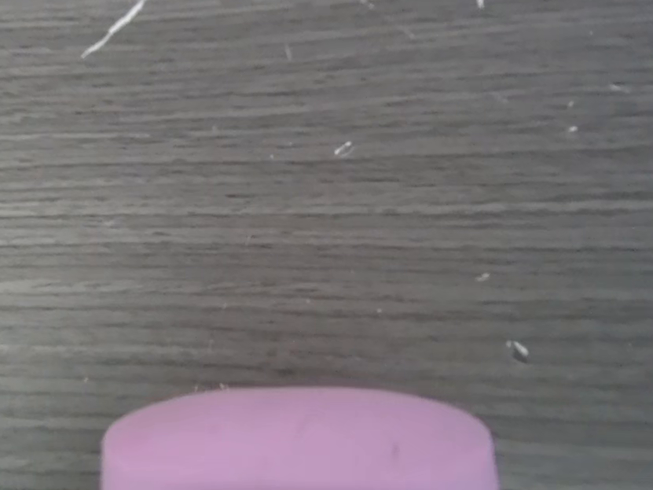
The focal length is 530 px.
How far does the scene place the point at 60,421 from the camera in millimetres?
118

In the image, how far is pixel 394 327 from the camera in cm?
12.2

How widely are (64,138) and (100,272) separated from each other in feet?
0.107

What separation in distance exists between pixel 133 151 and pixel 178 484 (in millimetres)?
76

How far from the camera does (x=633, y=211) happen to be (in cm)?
12.4

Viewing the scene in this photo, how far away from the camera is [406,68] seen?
0.123 m

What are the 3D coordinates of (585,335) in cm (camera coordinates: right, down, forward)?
(5.1, 1.7, 12.3)

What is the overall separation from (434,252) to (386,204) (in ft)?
0.046

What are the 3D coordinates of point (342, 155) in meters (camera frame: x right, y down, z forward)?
(0.002, -0.019, 0.122)

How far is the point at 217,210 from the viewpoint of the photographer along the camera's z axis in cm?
12.0

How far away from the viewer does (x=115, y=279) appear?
4.69 inches

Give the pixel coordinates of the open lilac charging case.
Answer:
(300, 462)

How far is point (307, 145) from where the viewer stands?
0.121m

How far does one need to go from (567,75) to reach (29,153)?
0.409 ft

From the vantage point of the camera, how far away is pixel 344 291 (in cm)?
12.1
